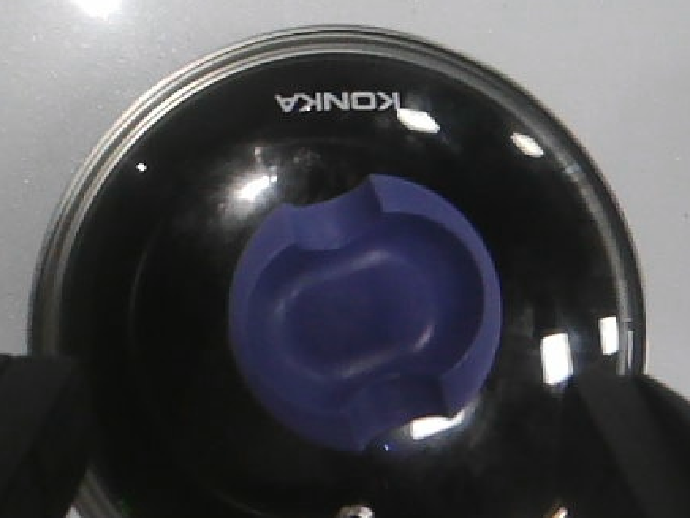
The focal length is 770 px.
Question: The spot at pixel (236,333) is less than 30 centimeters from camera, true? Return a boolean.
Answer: True

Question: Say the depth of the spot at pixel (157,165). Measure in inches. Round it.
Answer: 8

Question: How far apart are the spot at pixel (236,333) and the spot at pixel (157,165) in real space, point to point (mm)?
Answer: 68

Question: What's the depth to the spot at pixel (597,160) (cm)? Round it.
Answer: 32

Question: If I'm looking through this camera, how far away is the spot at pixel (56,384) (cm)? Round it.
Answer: 10

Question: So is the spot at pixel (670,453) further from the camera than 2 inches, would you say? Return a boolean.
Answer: True

